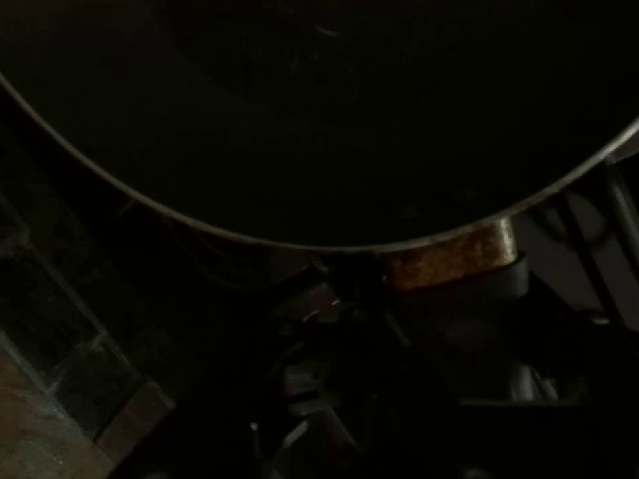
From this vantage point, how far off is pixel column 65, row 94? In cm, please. From the lens, pixel column 65, row 94 is about 13.6 cm away.
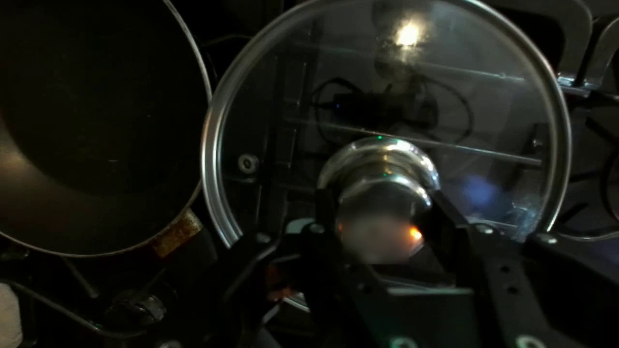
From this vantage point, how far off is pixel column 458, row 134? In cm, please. From the lens, pixel column 458, row 134 is about 19.0 cm away.
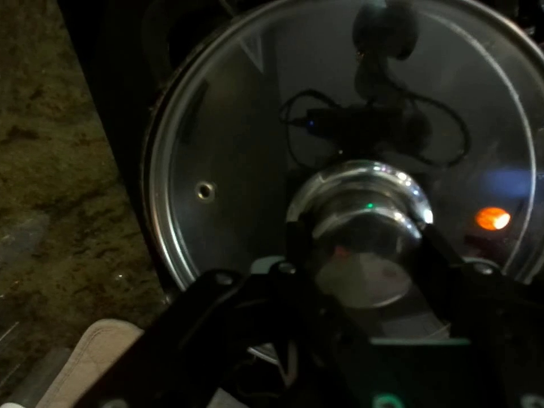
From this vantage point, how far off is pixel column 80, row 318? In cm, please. From the lens, pixel column 80, row 318 is about 40.1 cm away.
